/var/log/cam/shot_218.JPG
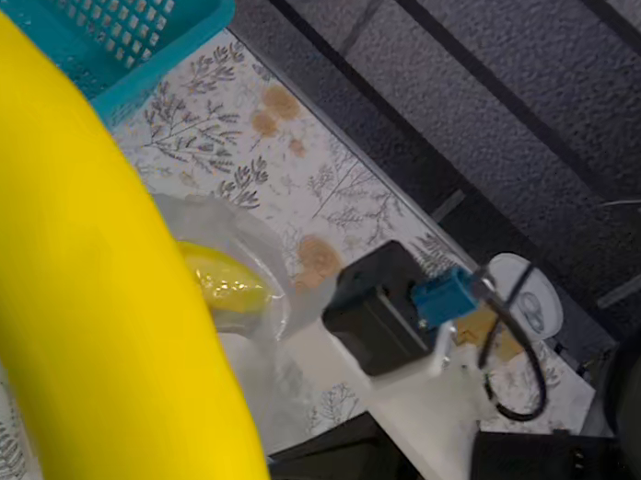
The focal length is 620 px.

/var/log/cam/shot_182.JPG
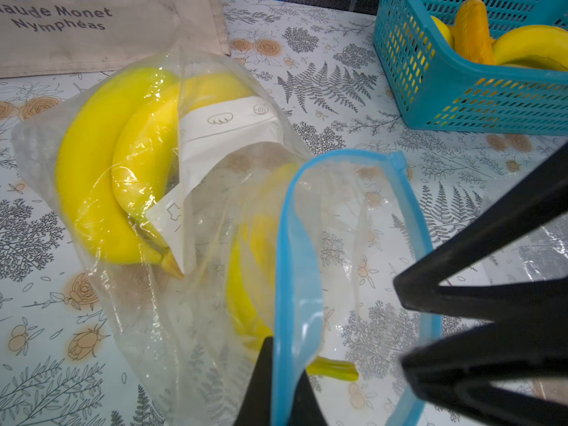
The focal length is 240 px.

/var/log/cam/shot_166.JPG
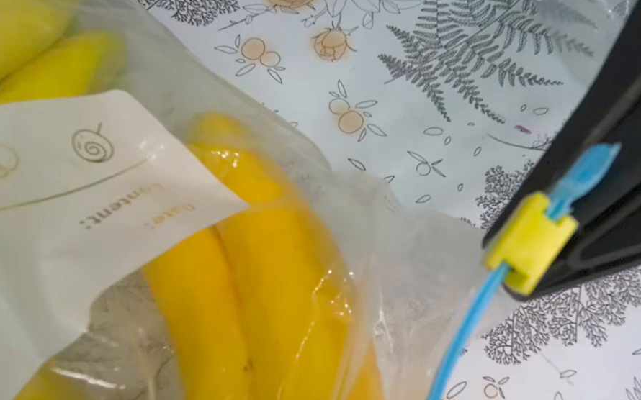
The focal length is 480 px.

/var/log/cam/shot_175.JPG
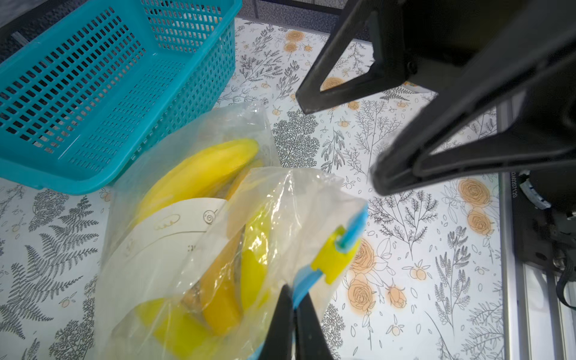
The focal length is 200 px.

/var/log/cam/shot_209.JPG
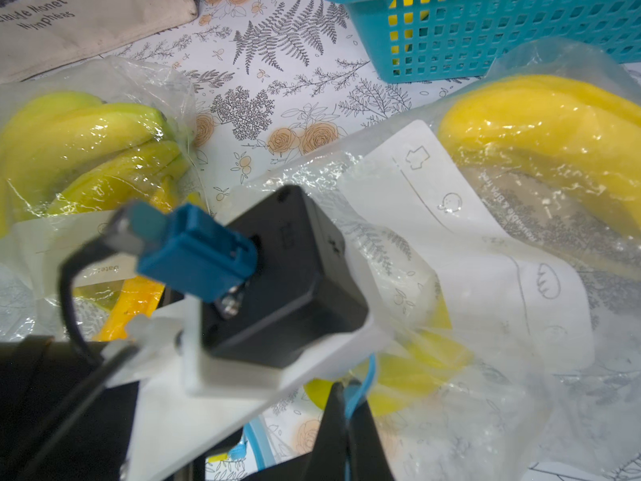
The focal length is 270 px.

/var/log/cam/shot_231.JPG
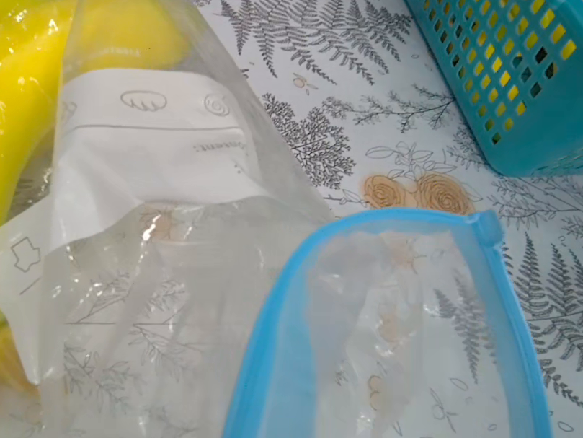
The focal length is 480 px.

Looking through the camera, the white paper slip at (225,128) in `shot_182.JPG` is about 16.6 cm away.
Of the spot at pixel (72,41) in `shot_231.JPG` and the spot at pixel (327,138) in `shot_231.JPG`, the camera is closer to the spot at pixel (72,41) in `shot_231.JPG`.
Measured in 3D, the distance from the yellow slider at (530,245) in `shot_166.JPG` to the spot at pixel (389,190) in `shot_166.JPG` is 15.0 cm.
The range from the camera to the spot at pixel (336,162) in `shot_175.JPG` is 30.2 cm.
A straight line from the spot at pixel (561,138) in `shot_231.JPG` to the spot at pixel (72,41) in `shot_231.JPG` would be 27.4 cm long.
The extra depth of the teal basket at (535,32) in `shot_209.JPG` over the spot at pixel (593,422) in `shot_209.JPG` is 4.1 cm.
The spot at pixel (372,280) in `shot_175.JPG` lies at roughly 23.1 cm from the camera.
